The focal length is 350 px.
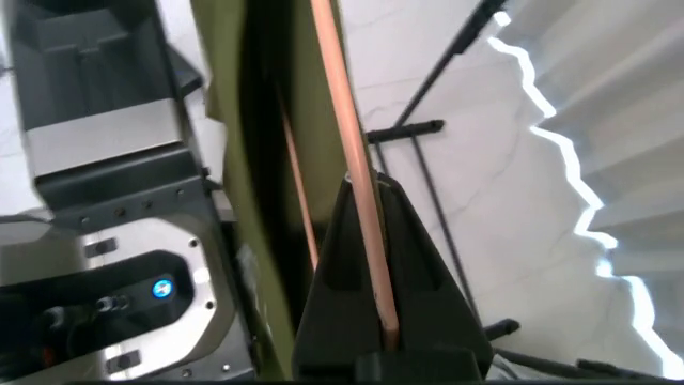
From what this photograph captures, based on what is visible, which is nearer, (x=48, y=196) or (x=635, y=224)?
(x=48, y=196)

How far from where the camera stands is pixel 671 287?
111.0 cm

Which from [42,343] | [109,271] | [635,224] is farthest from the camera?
[635,224]

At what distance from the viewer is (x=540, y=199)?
4.073ft

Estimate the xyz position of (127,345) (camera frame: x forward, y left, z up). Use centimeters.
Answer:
(29.7, 18.4, -13.6)

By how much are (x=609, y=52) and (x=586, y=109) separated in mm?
187

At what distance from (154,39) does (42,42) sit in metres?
0.110

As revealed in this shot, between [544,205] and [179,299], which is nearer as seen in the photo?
[179,299]

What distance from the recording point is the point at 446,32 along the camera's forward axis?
1374 mm

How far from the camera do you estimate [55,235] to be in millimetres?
316

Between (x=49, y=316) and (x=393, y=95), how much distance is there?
3.817 feet

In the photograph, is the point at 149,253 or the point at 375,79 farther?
the point at 375,79

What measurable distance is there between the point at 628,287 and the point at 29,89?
1.660 metres

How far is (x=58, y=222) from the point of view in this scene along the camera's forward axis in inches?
13.23

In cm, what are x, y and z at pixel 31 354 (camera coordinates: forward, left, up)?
(25.2, 22.8, -12.2)

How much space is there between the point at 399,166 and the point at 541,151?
579 mm

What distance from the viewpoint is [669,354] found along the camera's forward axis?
45.34 inches

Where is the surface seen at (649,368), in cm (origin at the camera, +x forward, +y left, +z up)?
(114.0, -105.3, -60.3)

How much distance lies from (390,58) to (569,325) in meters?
1.124

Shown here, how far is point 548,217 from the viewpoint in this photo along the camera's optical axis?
122.8cm

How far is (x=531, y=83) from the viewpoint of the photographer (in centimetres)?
136.4

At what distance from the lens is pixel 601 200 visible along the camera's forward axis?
1.249m

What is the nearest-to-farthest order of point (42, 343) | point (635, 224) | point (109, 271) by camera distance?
point (42, 343) < point (109, 271) < point (635, 224)
